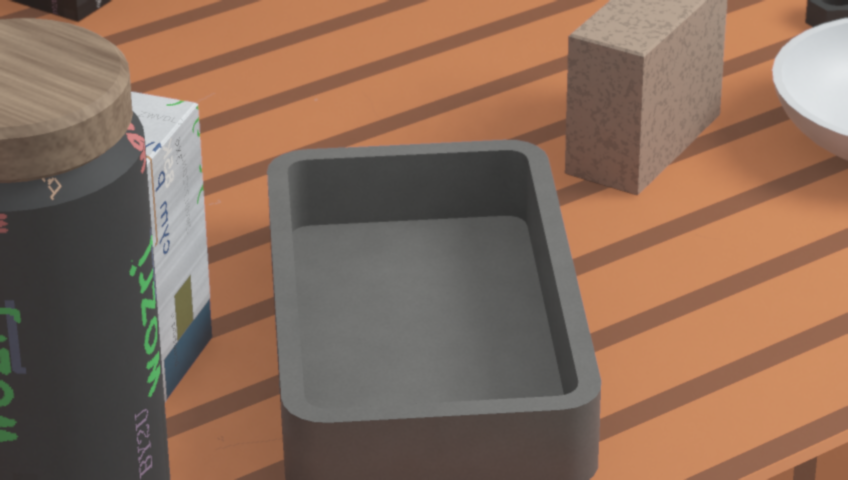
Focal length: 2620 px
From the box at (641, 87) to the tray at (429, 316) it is 10.7 centimeters.
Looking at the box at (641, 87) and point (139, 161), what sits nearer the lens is point (139, 161).
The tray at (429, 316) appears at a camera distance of 80.0 centimeters.
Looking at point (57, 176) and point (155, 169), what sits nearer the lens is point (57, 176).
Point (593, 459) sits 73.4 centimeters from the camera.
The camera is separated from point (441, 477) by 72.7 centimeters.
